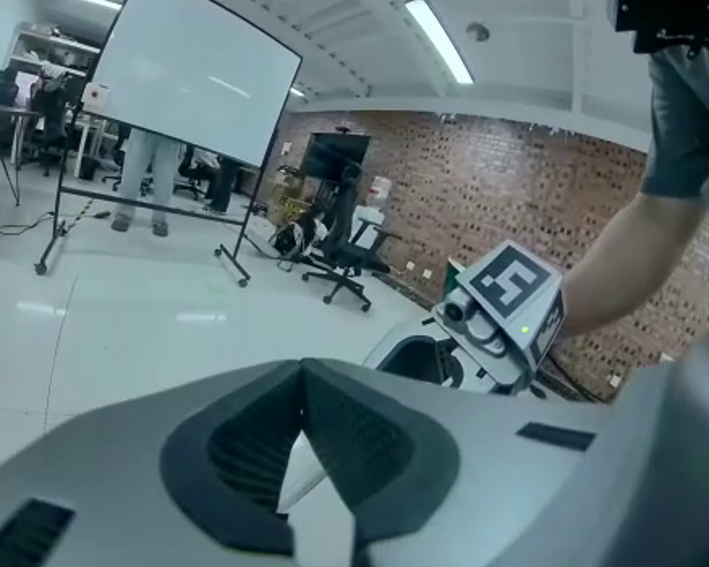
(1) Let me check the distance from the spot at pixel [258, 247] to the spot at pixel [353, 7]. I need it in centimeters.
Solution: Around 405.2 cm
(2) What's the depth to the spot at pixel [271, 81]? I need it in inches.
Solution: Around 63.6 in
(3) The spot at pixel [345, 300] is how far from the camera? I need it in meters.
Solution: Around 3.120 m
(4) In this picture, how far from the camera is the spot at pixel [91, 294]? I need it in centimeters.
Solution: Around 105.6 cm
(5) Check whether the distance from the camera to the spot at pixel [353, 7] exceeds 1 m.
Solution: Yes
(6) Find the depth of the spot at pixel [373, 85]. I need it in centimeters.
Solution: Around 457.3 cm
